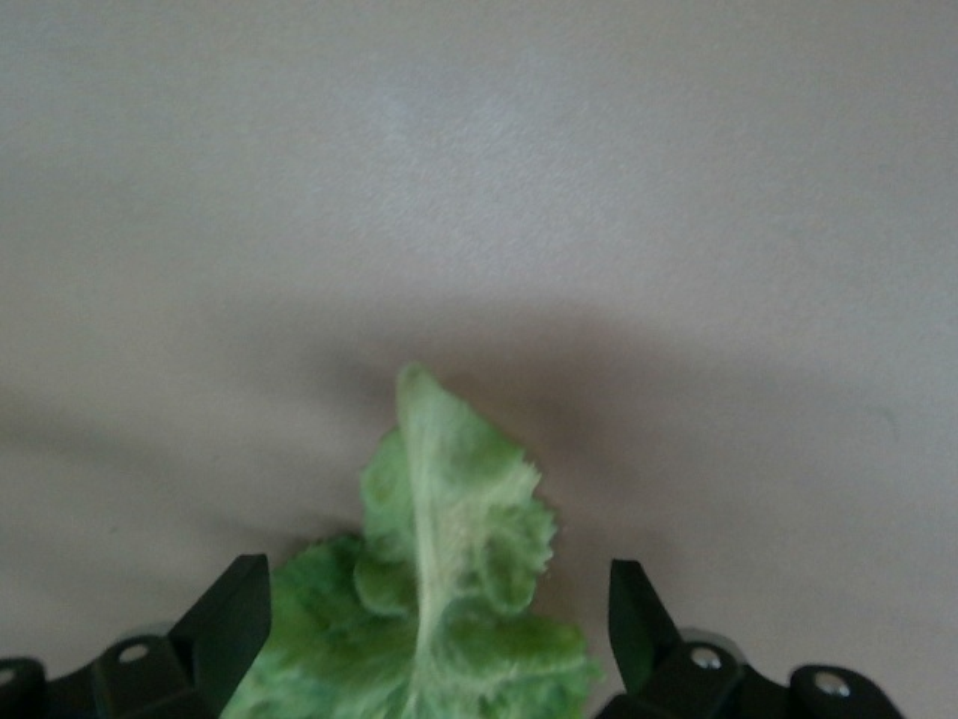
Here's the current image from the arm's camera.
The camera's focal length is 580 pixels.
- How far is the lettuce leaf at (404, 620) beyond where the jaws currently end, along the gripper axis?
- Approximately 0.016 meters
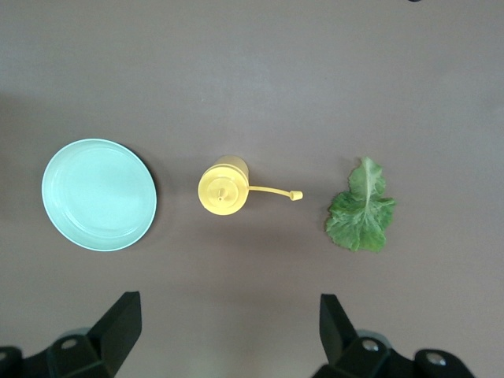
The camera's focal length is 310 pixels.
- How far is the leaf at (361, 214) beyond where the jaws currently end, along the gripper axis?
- Approximately 0.362 meters
